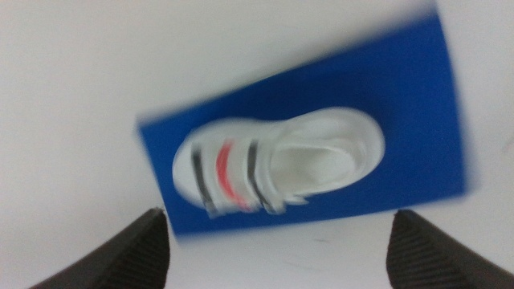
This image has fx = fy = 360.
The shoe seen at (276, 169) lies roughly 9.4 centimeters from the fingertips.
